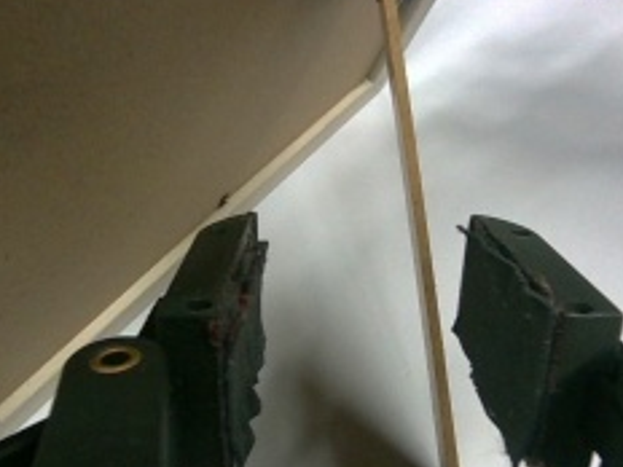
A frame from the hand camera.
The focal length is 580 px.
**Question:** which is nearer, the point at (x=143, y=374) or the point at (x=127, y=84)
Tell me briefly.
**Answer:** the point at (x=143, y=374)

**Question:** Tell me the distance between the point at (x=554, y=44) and the point at (x=143, y=374). No need to be exact. Tell me briefly.
**Answer:** Roughly 0.34 metres in a straight line.

**Question:** Depth of the point at (x=600, y=73) from the viewer? No need to be exact. Tell me briefly.
**Answer:** It's roughly 0.32 metres from the lens.

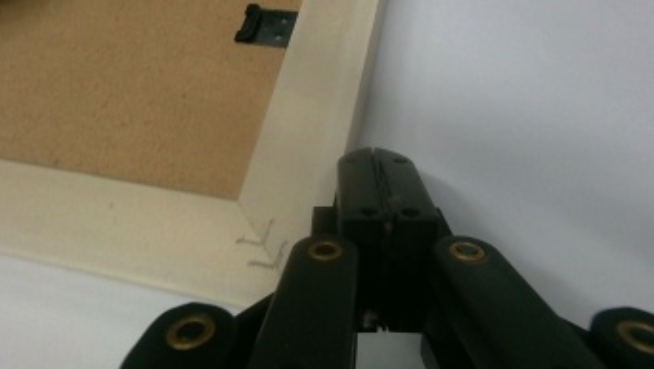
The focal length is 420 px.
**Question:** which is nearer, the point at (x=224, y=58) or the point at (x=375, y=207)
Tell me briefly.
**Answer:** the point at (x=375, y=207)

**Question:** Tell me the distance between the point at (x=157, y=243) and the point at (x=503, y=148). No need to be exact. Tell me briefly.
**Answer:** Roughly 0.12 metres in a straight line.

**Question:** Depth of the point at (x=100, y=48) from the viewer? No need to be exact. Tell me briefly.
**Answer:** It's roughly 0.19 metres from the lens.

